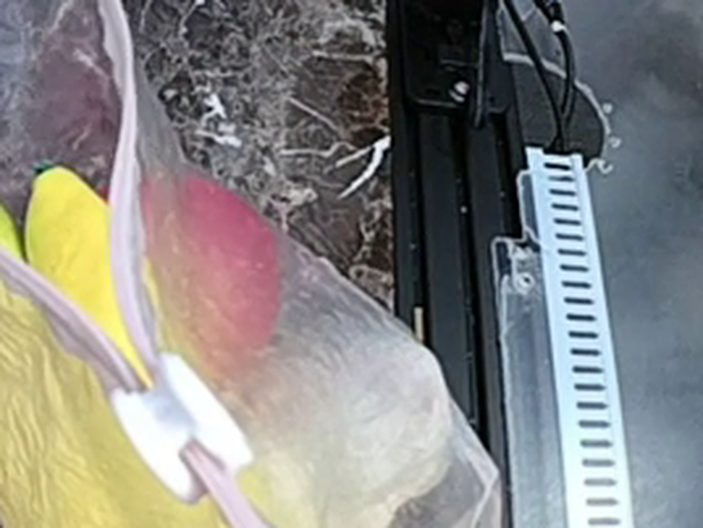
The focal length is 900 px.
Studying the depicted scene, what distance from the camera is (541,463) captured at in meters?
0.46

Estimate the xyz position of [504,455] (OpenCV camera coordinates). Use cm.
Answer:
(8.0, 10.0, 45.8)

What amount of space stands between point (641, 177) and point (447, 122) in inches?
5.34

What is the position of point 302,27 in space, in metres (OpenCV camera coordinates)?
(-0.032, -0.159, 0.594)

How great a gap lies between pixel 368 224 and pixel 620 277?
6.17 inches

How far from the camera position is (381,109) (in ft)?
1.86

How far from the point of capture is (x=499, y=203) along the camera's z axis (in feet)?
1.78

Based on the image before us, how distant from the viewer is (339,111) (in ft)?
1.84

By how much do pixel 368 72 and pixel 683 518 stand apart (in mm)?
339

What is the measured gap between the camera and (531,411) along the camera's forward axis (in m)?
0.47

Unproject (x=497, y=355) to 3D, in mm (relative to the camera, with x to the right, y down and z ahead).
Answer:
(79, 50, 488)

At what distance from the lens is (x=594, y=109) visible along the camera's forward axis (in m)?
0.60

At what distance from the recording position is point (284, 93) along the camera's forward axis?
0.56 metres

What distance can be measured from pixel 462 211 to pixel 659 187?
5.64 inches

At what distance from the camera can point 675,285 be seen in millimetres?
535

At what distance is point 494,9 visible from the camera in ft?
1.91
